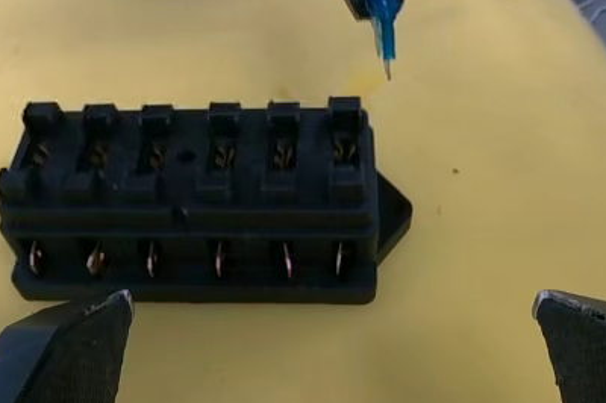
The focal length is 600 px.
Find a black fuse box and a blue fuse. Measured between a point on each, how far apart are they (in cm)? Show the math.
Black fuse box: at (223, 203), depth ≈ 14.0 cm
Blue fuse: at (382, 0), depth ≈ 12.6 cm
Offset in the image plane ≈ 5.4 cm
Depth offset = 14.0 - 12.6 = 1.4 cm
Total distance = √(offset in the image plane² + depth offset²) = √(5.4² + 1.4²) = 5.6 cm
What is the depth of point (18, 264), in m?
0.157
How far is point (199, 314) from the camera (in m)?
0.157
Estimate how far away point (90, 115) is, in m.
0.155
